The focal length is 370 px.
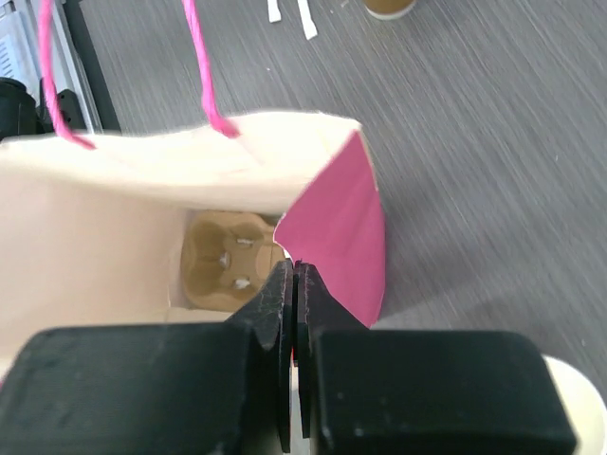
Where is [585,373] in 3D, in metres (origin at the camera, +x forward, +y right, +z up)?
(0.328, 0.250, -0.131)

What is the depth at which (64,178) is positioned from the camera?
24.8 centimetres

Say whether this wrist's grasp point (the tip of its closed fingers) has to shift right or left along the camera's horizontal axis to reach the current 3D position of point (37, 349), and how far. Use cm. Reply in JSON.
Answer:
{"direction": "left", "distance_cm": 2.2}

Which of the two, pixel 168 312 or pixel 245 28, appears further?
pixel 245 28

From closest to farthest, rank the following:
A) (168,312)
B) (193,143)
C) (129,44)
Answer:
1. (193,143)
2. (168,312)
3. (129,44)

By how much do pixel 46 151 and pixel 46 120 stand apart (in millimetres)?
408

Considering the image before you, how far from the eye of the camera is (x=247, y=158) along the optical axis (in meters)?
0.211

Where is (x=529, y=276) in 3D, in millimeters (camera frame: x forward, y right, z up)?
(350, 214, -47)

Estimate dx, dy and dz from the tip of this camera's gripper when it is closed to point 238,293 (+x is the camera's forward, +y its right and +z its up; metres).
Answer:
(0.246, -0.068, -0.053)

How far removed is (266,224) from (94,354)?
1.148ft

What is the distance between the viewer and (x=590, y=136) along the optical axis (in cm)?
35.4

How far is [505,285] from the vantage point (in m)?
0.354

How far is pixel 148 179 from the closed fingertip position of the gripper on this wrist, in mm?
145

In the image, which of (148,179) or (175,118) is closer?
(148,179)

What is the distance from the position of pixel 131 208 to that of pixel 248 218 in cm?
11.1

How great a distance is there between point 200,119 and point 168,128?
47 millimetres

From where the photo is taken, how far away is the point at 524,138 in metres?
0.369

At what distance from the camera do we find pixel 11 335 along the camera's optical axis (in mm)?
231

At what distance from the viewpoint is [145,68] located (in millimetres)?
504

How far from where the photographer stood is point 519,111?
37.4cm

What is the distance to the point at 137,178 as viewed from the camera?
243 mm

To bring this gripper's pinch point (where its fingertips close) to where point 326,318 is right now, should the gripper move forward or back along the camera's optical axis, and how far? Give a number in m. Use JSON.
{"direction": "back", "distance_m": 0.062}

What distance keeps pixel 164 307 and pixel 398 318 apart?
0.787 ft

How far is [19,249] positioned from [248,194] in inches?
6.08

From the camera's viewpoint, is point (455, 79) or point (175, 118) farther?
point (175, 118)

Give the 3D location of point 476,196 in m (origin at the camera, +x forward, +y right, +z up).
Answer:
(0.373, 0.173, 0.031)

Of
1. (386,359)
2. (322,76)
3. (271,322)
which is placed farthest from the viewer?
(322,76)
